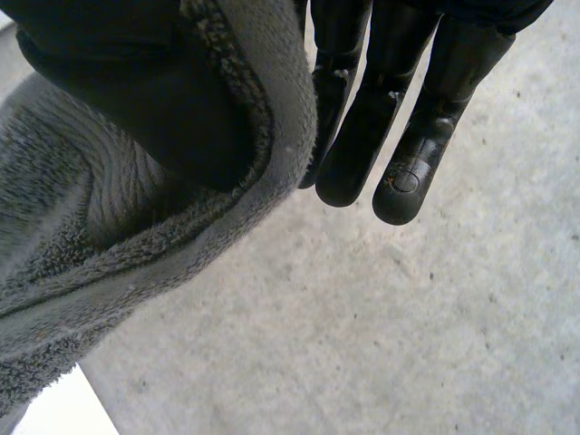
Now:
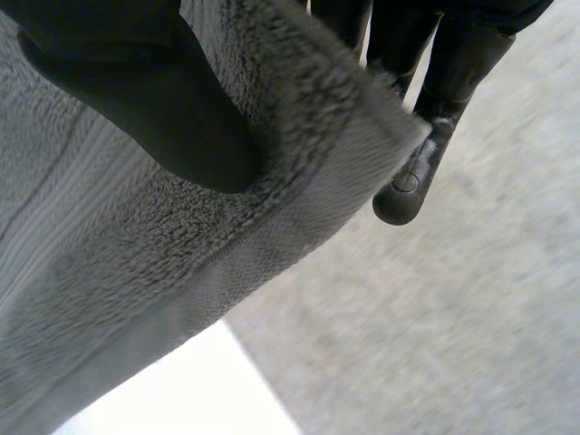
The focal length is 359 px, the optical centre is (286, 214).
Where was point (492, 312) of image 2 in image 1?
[428, 405]
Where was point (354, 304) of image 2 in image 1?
[276, 399]
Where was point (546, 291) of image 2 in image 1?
[481, 380]
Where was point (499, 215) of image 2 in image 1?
[431, 294]
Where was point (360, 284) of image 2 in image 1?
[283, 374]
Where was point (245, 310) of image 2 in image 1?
[143, 409]
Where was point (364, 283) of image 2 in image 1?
[288, 373]
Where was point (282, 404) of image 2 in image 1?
out of view
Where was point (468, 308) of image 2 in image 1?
[402, 402]
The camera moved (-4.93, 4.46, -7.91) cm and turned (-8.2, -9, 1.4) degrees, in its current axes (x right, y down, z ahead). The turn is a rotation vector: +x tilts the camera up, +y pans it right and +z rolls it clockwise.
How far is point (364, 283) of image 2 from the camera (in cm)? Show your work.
Same point in image 1: (288, 373)
Lens distortion: small
Corrected for the turn = (288, 373) rotated by (8.2, 9, -1.4) degrees = (347, 316)
Parallax in y = 316 − 283 = 33 px
Pixels from centre = 316 − 214 = 102 px
Depth = (focal length × move down − pixels from centre × move ahead) ÷ parallax = (359 × 4.46 − 102 × (-7.91)) ÷ 33 = (1601.14 − (-806.82)) ÷ 33 = 2407.96 ÷ 33 = 73.0 cm
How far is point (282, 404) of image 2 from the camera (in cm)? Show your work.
Same point in image 1: out of view, so can't triangulate
Depth by eye ≈ 74.0 cm
